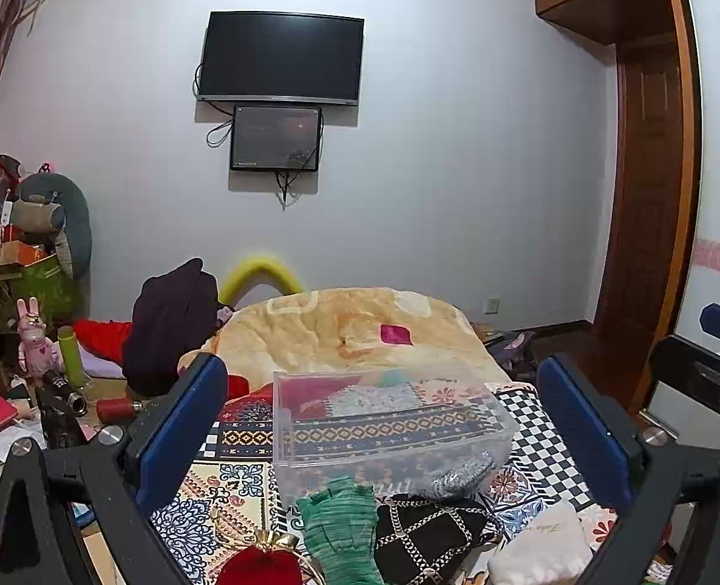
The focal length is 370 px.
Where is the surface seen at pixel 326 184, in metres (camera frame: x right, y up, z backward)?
(-0.158, 0.502, -1.687)

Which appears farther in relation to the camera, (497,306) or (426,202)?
(497,306)

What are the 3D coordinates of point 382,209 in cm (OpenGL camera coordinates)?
(10.7, 40.5, -178.2)

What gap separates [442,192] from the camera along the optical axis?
182.2 cm

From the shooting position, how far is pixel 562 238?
2091mm

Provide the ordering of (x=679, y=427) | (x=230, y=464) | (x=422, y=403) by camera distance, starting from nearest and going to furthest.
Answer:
(x=230, y=464) < (x=422, y=403) < (x=679, y=427)

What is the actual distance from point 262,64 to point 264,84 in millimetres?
94

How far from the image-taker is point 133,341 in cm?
86.6

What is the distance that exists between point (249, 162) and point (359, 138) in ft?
1.734

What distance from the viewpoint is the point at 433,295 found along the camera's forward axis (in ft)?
6.544

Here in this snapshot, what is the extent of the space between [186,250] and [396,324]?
3.736 feet

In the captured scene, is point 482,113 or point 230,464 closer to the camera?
point 230,464

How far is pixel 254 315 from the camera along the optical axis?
1.026 metres

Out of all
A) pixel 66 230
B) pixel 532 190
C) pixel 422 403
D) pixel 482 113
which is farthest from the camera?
pixel 532 190

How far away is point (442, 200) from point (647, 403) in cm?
143.1

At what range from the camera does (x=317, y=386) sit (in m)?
0.472

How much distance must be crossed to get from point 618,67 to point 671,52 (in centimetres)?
47.9

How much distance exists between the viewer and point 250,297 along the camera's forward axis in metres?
1.763

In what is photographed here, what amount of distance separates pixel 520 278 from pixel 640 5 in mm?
1788

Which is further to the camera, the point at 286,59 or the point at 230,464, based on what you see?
the point at 286,59

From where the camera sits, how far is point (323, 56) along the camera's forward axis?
4.675 feet

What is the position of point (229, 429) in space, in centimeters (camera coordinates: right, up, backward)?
(-17.4, -18.5, -45.5)

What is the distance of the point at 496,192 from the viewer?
1.888 m
